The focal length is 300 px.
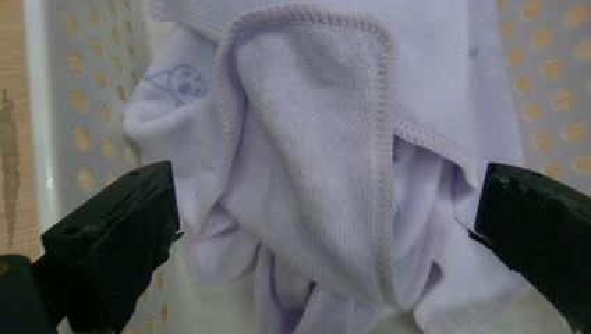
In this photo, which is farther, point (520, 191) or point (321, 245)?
point (321, 245)

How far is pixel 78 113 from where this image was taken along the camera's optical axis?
0.110 m

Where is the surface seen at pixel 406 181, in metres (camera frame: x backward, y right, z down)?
(-0.129, 0.047, 0.006)

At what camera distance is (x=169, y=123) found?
0.434ft

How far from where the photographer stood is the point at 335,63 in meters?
0.104

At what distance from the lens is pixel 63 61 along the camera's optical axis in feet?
0.352

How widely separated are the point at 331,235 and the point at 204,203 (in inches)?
2.52

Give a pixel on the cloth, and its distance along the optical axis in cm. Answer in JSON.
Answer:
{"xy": [314, 152], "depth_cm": 10.8}

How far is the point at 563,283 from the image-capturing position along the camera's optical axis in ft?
0.213

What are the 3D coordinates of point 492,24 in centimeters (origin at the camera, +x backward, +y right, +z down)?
(-16.1, 10.5, -7.7)

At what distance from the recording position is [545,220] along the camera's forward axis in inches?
2.68

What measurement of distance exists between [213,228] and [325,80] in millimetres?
92

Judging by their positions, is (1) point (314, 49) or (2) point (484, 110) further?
(2) point (484, 110)

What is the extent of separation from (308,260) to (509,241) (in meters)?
0.070

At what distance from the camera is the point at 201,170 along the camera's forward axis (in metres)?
0.138

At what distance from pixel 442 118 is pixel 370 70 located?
0.039m

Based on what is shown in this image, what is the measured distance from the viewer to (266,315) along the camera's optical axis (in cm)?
15.2

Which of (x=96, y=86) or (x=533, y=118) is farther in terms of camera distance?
(x=533, y=118)
